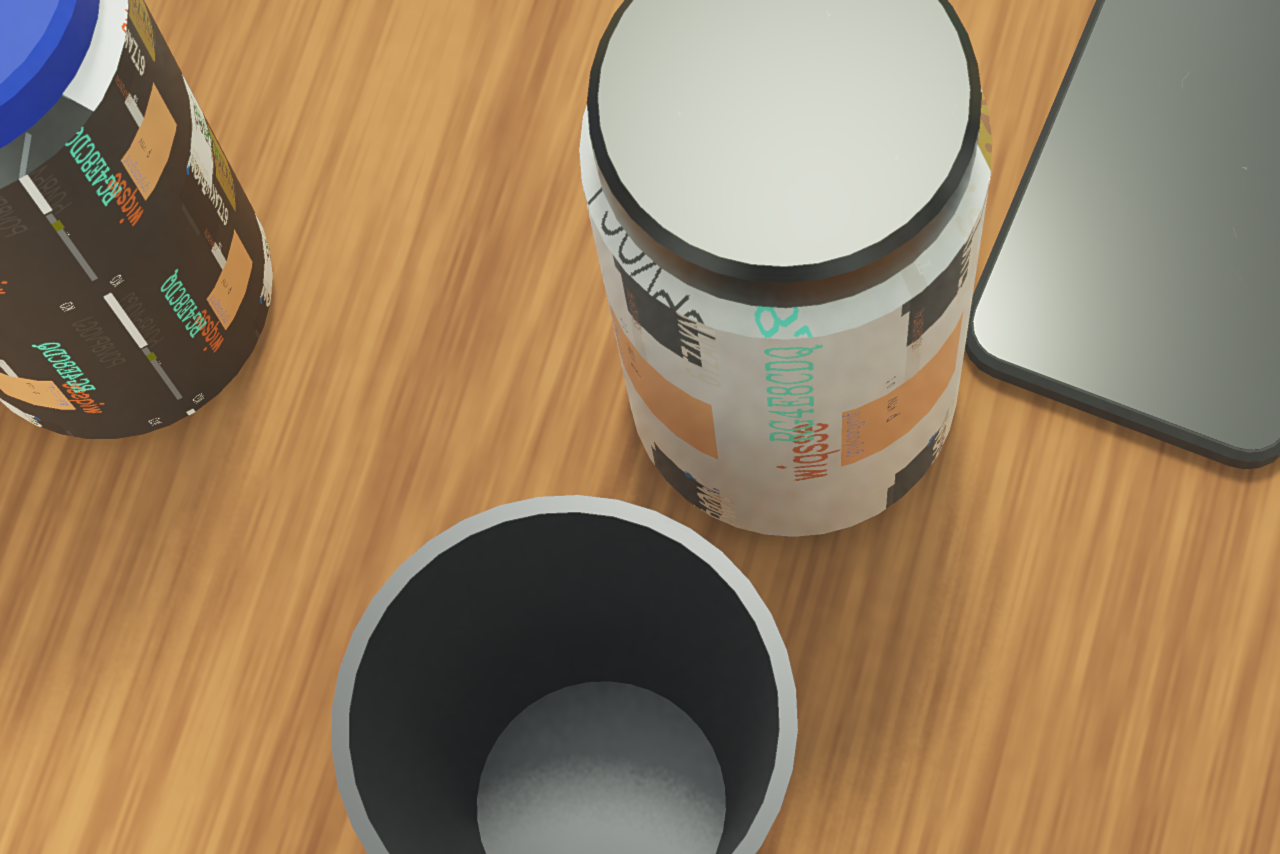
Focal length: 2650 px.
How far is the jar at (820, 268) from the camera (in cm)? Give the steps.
Actual size ≈ 6.3 cm
Opposite edges: (601, 268), (976, 268)
Size in the image = 976 - 601 = 375 px
Depth = focal length · actual size / size in the image = 2650 · 6.3 / 375 = 44.5 cm
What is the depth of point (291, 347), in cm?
56.0
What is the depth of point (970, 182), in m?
0.427
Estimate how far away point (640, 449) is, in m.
0.548
